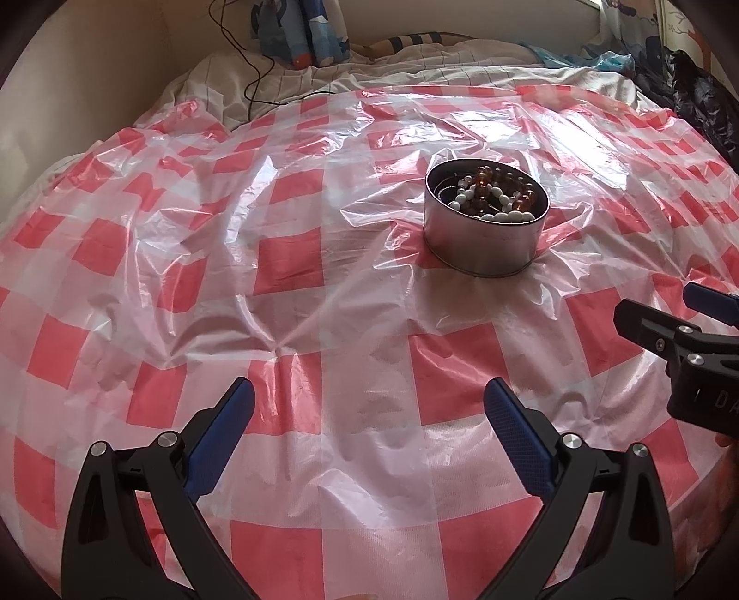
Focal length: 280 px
**What's farther from the viewpoint: the spot at 224,218 or the spot at 572,305?**
The spot at 224,218 is further away.

**Depth comparison between the spot at 403,388 and the spot at 386,68: which is farther?**
Looks like the spot at 386,68.

**Estimate the true distance between the spot at 572,305 and the spot at 237,465. In millimeters, please.**
It's about 234 millimetres.

**Between the spot at 202,245 and the spot at 237,465, what's closest to the camera?**
It looks like the spot at 237,465 is nearer.

**How far back from the lens is the spot at 503,367? In millimeters, please.**
It's about 153 millimetres away.

**Distance between the spot at 403,388 and the spot at 202,245 please
In millimeters, please.**
Straight line: 231 millimetres.

